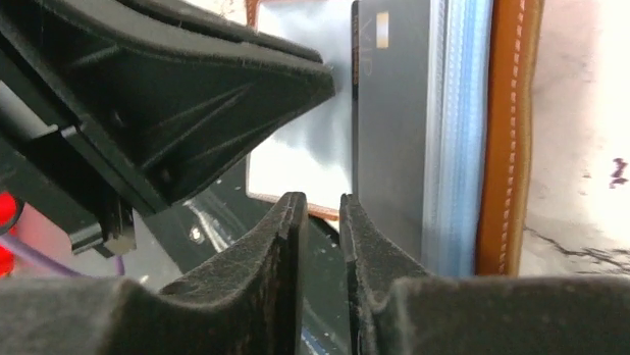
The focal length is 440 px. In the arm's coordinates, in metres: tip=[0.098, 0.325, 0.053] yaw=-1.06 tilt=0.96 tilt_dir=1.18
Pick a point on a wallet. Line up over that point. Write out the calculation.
Wallet: at (517, 45)
Going straight down, the gripper lands at: (395, 179)
Gap right in the image ≈ 0.060 m
Gap up in the image ≈ 0.050 m
Image right, in the arm's axes = (cos(yaw), sin(yaw)) = (cos(-1.06), sin(-1.06)) = (0.489, -0.872)
Image up, in the arm's axes = (-sin(yaw), cos(yaw)) = (0.872, 0.489)
Move = gap right × image right + gap up × image up = 0.060 × (0.489, -0.872) + 0.050 × (0.872, 0.489) = (0.073, -0.028) m
Goal = tip + move = (0.098, 0.325) + (0.073, -0.028) = (0.171, 0.297) m
Length of the move = √(0.073² + (-0.028)²) = 0.078 m
Lined up before the move (within 0.02 m)? 0.078 ≥ 0.02, so no
